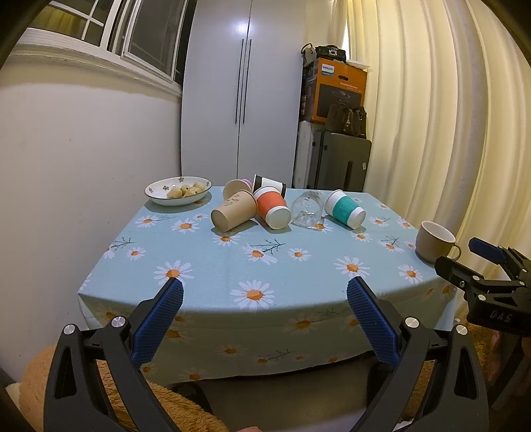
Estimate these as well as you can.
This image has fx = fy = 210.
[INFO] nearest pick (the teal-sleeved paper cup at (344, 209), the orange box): The teal-sleeved paper cup
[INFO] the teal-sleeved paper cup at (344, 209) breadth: 66 mm
